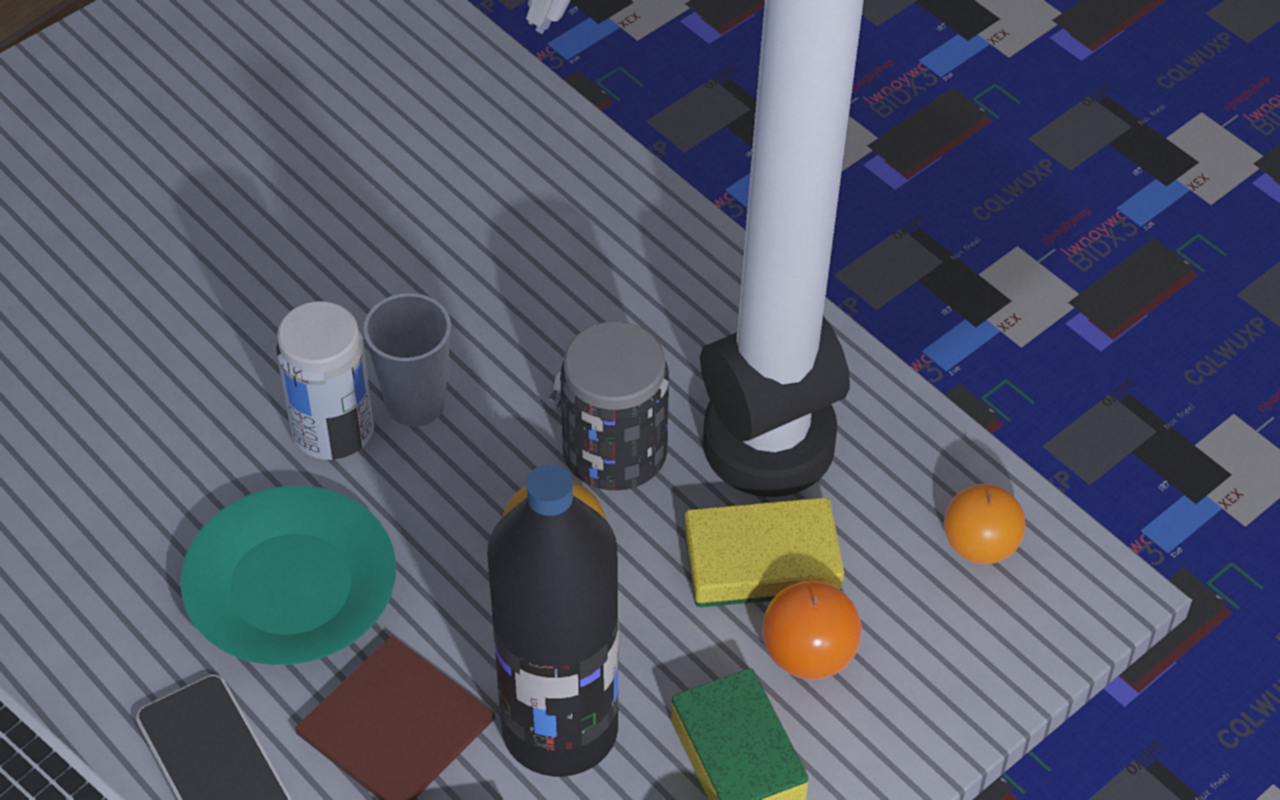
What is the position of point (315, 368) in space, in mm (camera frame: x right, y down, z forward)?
(-249, -24, 1910)

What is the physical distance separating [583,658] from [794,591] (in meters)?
0.215

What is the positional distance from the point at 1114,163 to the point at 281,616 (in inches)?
68.94

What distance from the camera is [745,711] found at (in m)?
1.825

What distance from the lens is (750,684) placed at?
6.034ft

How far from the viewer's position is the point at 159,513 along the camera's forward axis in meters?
1.974

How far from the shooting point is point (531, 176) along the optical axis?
2196 millimetres

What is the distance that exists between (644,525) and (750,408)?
5.70 inches

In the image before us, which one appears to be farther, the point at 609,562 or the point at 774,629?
the point at 774,629

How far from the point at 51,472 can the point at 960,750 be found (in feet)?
2.476

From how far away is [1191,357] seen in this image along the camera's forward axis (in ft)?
10.254

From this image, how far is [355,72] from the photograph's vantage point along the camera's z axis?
7.460 feet

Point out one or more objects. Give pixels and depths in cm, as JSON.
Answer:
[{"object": "sponge", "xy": [738, 741], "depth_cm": 181.0}]

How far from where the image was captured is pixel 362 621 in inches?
74.62

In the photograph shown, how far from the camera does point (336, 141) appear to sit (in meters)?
2.221

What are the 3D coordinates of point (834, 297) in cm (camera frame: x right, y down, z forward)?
(24.9, -13.1, 318.3)

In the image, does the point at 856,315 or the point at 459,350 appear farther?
the point at 856,315

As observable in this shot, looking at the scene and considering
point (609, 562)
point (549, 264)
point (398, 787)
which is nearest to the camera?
point (609, 562)
